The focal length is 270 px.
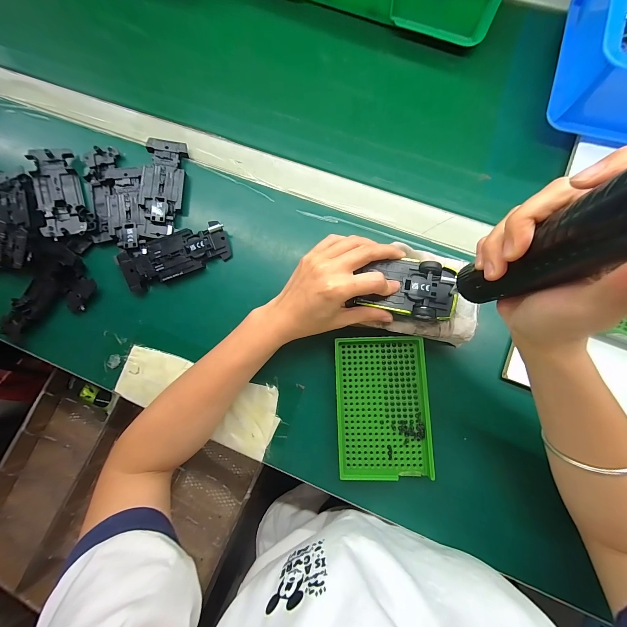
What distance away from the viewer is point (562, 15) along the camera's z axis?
32.2 centimetres

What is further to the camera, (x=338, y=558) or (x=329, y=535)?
(x=329, y=535)

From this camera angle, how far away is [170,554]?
192mm

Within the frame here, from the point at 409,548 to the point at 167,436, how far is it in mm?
232

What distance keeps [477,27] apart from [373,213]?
0.25 metres

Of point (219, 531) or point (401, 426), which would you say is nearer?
point (401, 426)

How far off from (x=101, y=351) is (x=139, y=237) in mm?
143

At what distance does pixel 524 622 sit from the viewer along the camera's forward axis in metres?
0.17

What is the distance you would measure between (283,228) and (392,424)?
0.828 feet

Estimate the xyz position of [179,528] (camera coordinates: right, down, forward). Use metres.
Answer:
(-0.254, 0.408, 0.513)

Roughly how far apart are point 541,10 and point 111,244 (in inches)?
23.72

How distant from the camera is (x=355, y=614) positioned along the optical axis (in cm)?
16.4

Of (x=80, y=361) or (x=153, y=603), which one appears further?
(x=80, y=361)

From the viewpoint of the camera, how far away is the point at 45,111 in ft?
1.21

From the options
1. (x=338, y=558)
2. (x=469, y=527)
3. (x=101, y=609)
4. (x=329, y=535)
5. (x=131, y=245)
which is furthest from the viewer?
(x=131, y=245)

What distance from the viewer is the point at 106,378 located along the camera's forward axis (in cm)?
31.6

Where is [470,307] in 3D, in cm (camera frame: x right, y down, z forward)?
(15.5, -0.6, 26.7)

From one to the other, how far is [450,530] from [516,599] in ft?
0.28

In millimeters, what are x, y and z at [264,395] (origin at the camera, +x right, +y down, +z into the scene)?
(-55, 92, 302)

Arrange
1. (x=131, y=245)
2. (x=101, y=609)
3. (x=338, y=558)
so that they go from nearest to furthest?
1. (x=101, y=609)
2. (x=338, y=558)
3. (x=131, y=245)

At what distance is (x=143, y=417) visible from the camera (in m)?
0.27

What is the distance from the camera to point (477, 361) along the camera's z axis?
0.972ft

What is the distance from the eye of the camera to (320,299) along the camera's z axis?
233 mm
